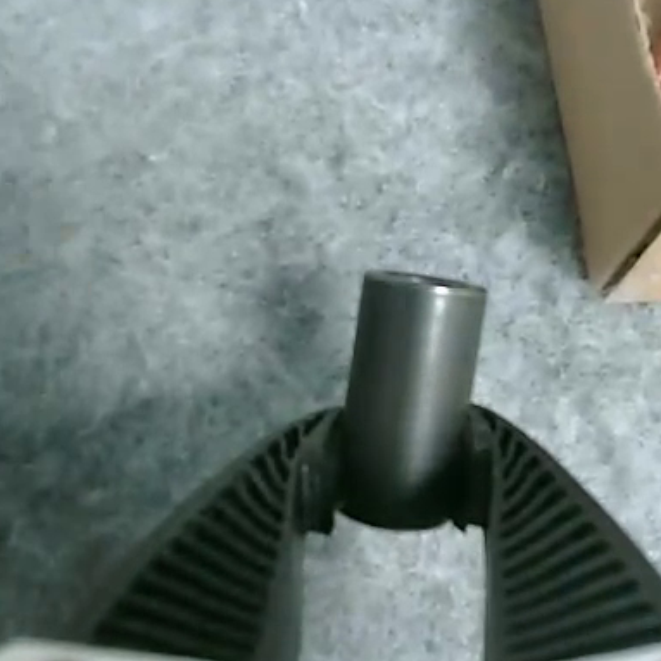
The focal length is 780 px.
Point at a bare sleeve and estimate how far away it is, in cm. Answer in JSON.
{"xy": [411, 387], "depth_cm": 11.4}
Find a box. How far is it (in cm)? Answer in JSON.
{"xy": [610, 94], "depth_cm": 15.9}
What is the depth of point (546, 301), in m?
0.170
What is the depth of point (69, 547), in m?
0.137
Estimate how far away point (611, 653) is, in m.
0.078
